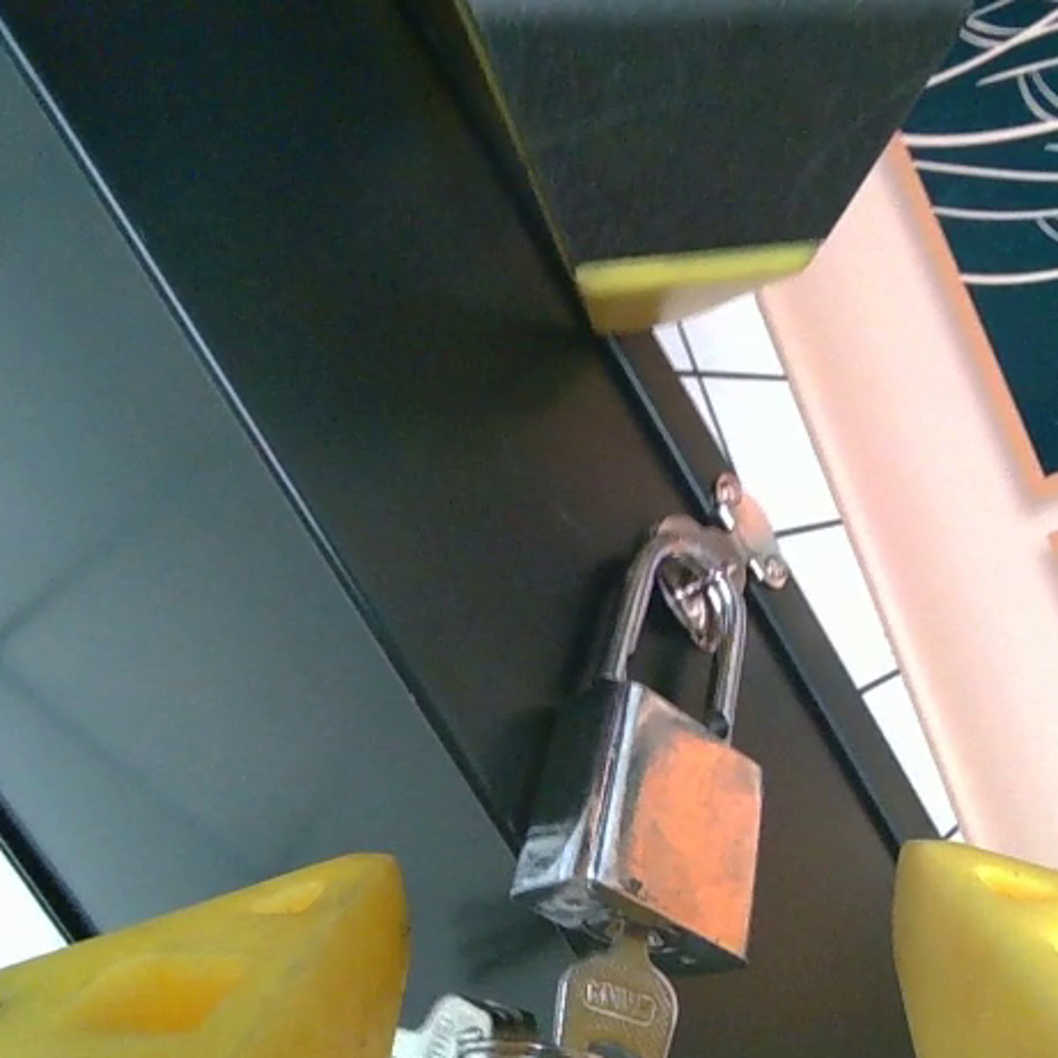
What's the actual width across the small silver padlock located at (643, 831) in mm? Answer: 28 mm
distance from the key located at (613, 997) to the small silver padlock located at (643, 831) in mm? Answer: 19 mm
How far from the camera would you say the key located at (613, 997) is in mm? Answer: 105 mm
